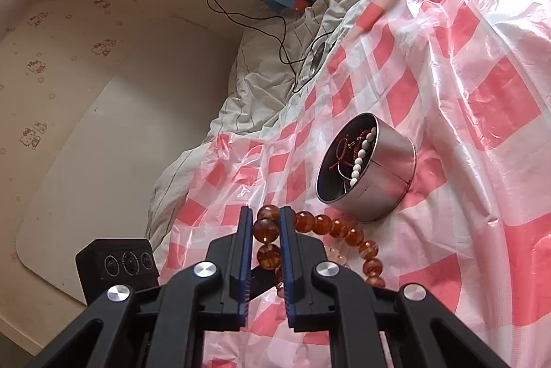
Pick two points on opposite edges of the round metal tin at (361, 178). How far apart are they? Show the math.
Actual size ≈ 8.9 cm
Opposite edges: (339, 211), (395, 129)
Apparent size = √((395 - 339)² + (211 - 129)²) = 99 px
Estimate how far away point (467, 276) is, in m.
0.114
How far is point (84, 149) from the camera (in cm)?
87.9
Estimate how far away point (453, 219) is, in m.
0.147
